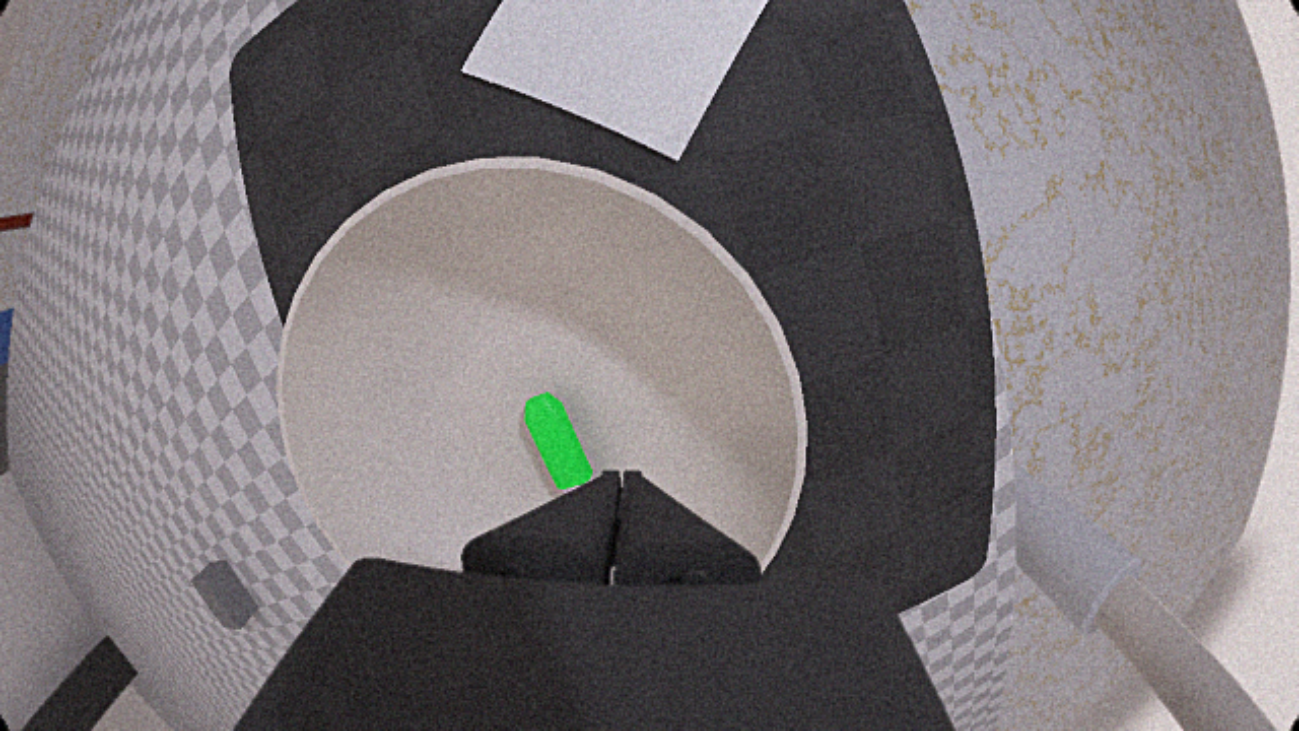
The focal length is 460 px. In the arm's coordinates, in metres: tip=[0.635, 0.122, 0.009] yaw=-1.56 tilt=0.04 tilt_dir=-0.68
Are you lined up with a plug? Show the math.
Plug: pixel (557, 441)
Spot straight below the gripper: (629, 417)
Error right in the picture ≈ -0.028 m
Error up in the picture ≈ -0.005 m
Picture right, in the arm's axes = (cos(yaw), sin(yaw)) = (cos(-1.56), sin(-1.56)) = (0.011, -1.000)
Picture up, in the arm's axes = (-sin(yaw), cos(yaw)) = (1.000, 0.011)
Move = error right × picture right + error up × picture up = -0.028 × (0.011, -1.000) + (-0.005) × (1.000, 0.011) = (-0.005, 0.028) m
New position = tip + move = (0.635, 0.122) + (-0.005, 0.028) = (0.630, 0.150) m
Length of the move = √((-0.005)² + 0.028²) = 0.028 m
Lined up (within 0.02 m)? 0.028 ≥ 0.02, so no
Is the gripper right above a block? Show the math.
Block: pixel (224, 593)
Spot straight below the gripper: (629, 417)
Error right in the picture ≈ -0.314 m
Error up in the picture ≈ -0.153 m
Picture right, in the arm's axes = (cos(yaw), sin(yaw)) = (cos(-1.56), sin(-1.56)) = (0.011, -1.000)
Picture up, in the arm's axes = (-sin(yaw), cos(yaw)) = (1.000, 0.011)
Move = error right × picture right + error up × picture up = -0.314 × (0.011, -1.000) + (-0.153) × (1.000, 0.011) = (-0.156, 0.312) m
New position = tip + move = (0.635, 0.122) + (-0.156, 0.312) = (0.479, 0.434) m
Length of the move = √((-0.156)² + 0.312²) = 0.349 m
Lined up (within 0.02 m)? 0.349 ≥ 0.02, so no
